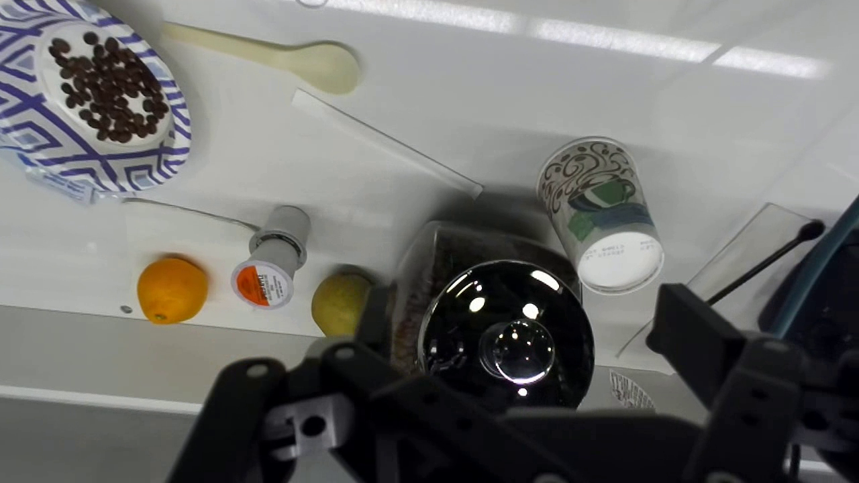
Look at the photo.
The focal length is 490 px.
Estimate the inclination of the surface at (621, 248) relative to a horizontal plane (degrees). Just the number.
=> 7
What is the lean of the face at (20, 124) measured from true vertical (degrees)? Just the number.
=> 44
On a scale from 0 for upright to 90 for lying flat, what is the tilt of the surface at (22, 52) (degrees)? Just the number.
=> 59
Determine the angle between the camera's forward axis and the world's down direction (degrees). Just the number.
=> 37
